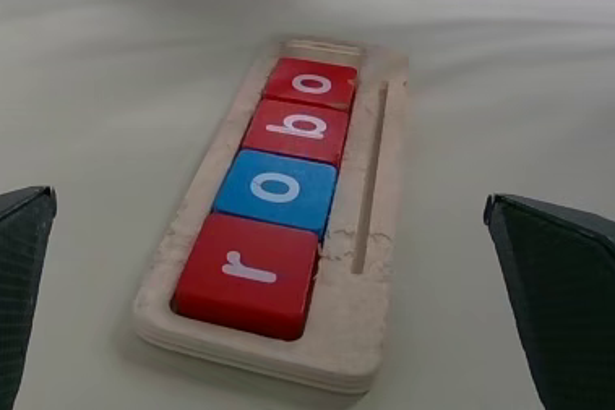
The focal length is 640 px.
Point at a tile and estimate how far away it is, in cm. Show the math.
Location: (247, 276)
Endpoints: (187, 264), (309, 288)
Apparent size = sqrt((309 - 187)^2 + (288 - 264)^2) = 124 px
Physical size ≈ 3.2 cm
Distance = focal length * physical size / apparent size = 640 * 3.2 / 124 = 16.5 cm
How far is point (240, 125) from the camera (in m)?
0.22
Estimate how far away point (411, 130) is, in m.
0.23
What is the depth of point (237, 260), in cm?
16.7
